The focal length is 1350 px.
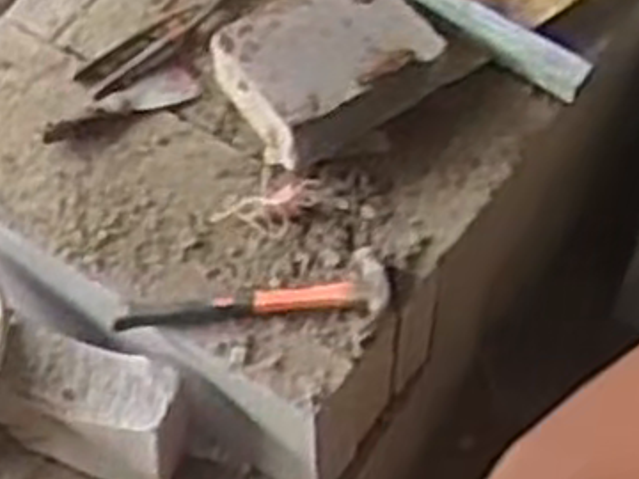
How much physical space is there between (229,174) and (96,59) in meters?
0.227

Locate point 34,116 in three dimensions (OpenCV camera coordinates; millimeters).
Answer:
(-307, -133, 1435)

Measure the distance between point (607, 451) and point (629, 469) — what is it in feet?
0.033

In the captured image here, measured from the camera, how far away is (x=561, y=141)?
1.450 m

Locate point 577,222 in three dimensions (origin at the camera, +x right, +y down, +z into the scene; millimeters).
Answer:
(289, -19, 1539)

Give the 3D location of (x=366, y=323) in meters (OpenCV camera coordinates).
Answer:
(0.044, 0.079, 1.281)

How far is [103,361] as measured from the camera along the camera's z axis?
52.85 inches

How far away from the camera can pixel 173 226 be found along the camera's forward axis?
1362mm

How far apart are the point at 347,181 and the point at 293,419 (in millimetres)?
259

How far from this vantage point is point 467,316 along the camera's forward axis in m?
1.472

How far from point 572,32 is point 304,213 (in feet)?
1.192

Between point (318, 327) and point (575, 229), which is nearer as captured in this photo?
point (318, 327)

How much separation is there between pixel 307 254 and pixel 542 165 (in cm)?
28.3

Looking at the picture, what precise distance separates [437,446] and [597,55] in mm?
474

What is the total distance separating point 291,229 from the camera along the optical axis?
1.360 meters

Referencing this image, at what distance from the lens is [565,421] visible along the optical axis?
1.456 ft

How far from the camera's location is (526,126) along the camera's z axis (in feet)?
4.691

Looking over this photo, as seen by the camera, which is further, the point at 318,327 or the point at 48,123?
the point at 48,123

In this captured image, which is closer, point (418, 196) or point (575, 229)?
point (418, 196)

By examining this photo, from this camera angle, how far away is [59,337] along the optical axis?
1352mm

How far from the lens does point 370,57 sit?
1394mm
